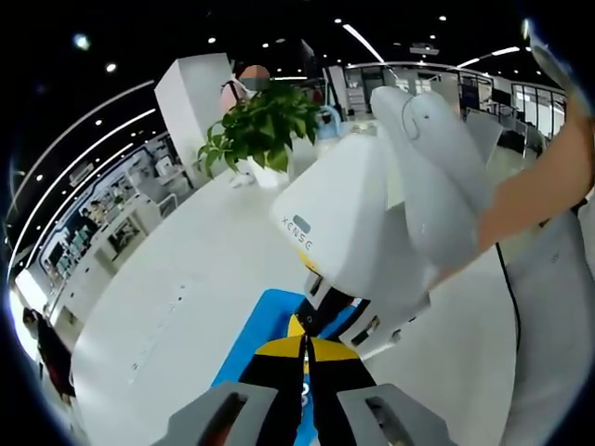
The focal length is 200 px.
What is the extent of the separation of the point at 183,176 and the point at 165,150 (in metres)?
2.03

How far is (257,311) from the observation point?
23.4 cm

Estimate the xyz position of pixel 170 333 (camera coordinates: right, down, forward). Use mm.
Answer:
(-275, 186, 291)

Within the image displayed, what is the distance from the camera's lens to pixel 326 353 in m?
0.09

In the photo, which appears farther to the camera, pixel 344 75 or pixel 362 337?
pixel 344 75

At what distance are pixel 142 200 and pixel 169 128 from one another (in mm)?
1506

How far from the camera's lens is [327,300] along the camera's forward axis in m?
0.14

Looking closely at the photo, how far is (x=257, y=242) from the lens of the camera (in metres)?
0.44

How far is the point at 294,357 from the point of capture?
82 millimetres

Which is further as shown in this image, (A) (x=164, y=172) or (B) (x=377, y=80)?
(B) (x=377, y=80)

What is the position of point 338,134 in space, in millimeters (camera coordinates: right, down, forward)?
(109, -367, 601)

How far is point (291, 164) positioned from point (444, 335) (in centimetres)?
62.6

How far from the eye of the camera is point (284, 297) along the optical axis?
250mm

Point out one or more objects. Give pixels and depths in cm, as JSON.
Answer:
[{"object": "potted plant", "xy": [260, 125], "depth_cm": 42.5}]

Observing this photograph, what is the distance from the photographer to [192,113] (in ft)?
6.45

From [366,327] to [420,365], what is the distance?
147 millimetres

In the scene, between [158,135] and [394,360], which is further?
[158,135]

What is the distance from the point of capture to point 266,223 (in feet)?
1.58
